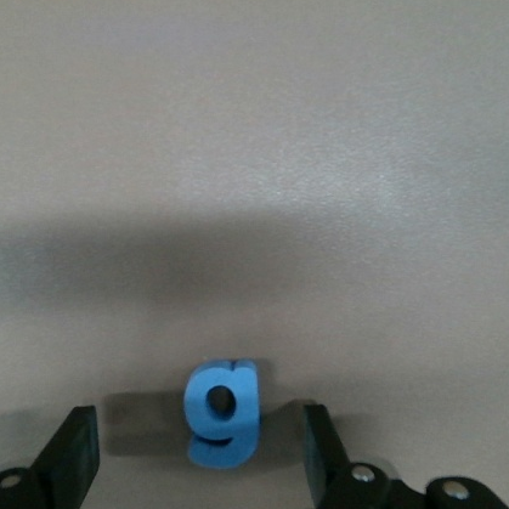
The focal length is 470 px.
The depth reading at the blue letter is 15 centimeters.
